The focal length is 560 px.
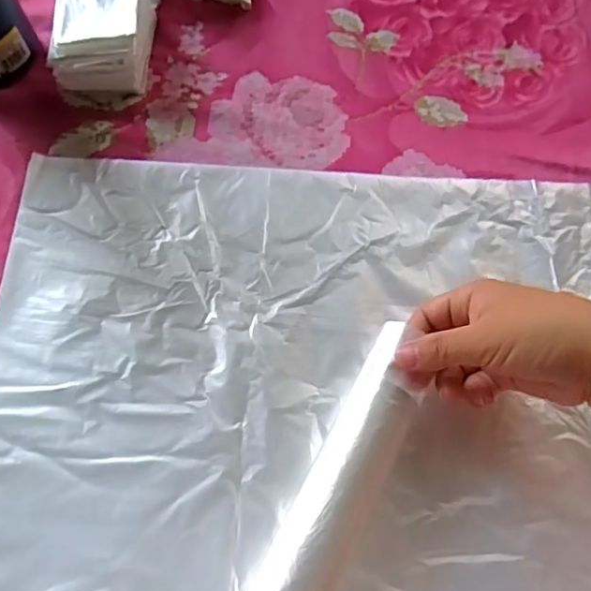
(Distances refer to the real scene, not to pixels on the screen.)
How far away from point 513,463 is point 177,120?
1.104 feet

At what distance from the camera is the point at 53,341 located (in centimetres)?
36.3

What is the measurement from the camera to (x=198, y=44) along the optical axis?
459 millimetres

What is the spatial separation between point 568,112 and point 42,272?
16.37 inches

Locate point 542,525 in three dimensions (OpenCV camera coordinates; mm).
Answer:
(140, 131, 333)

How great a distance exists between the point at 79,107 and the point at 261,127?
0.485 feet

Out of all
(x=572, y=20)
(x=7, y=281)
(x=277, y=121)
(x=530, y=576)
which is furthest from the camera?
(x=572, y=20)

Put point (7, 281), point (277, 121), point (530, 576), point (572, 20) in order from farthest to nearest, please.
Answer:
point (572, 20), point (277, 121), point (7, 281), point (530, 576)

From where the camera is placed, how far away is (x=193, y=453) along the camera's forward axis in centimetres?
34.1

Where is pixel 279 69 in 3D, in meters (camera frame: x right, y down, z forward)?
(-0.013, -0.186, 0.453)

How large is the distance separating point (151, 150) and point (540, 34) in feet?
1.117

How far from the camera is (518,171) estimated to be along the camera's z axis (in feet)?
1.393

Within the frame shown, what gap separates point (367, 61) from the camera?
459 millimetres

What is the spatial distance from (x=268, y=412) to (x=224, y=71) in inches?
10.96

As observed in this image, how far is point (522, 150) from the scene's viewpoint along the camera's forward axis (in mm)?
432

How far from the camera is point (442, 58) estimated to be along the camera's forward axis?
1.514 ft

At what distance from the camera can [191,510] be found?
33.0cm

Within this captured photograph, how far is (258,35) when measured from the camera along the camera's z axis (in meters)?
0.467

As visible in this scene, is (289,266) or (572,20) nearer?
(289,266)

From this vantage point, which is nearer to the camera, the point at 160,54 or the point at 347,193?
the point at 347,193

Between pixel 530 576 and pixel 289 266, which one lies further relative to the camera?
pixel 289 266

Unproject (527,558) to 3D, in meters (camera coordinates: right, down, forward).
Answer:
(0.129, 0.146, 0.326)

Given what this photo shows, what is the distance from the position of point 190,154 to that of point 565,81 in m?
0.307
